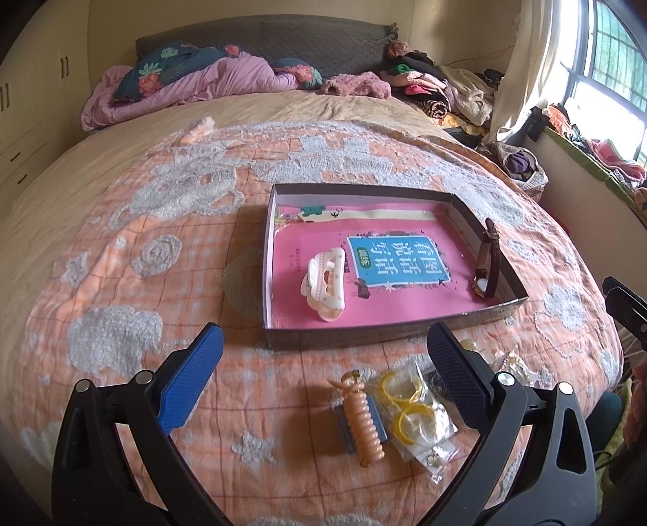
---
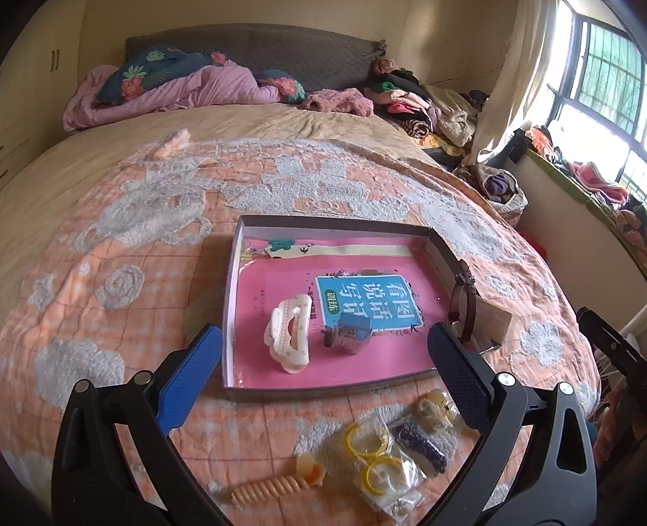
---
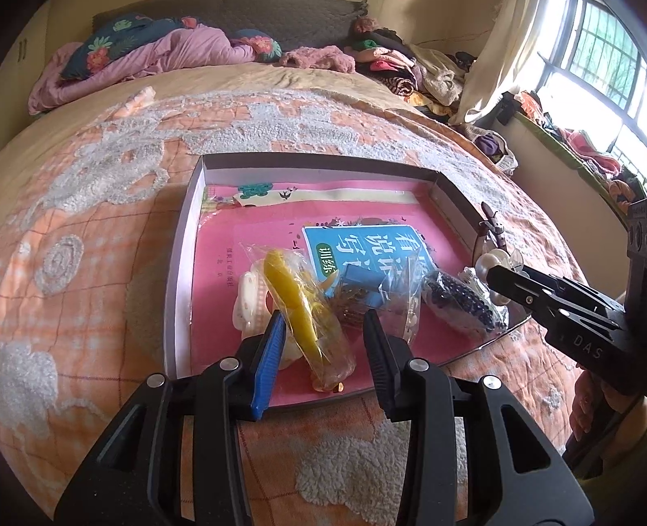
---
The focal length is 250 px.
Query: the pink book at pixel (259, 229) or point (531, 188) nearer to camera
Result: the pink book at pixel (259, 229)
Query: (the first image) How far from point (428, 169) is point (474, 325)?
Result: 421 millimeters
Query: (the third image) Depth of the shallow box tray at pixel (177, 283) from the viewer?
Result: 137 millimeters
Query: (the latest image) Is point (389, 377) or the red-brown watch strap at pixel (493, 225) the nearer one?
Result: point (389, 377)
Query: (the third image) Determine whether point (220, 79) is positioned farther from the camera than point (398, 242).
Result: yes
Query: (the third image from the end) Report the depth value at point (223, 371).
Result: 191 millimeters
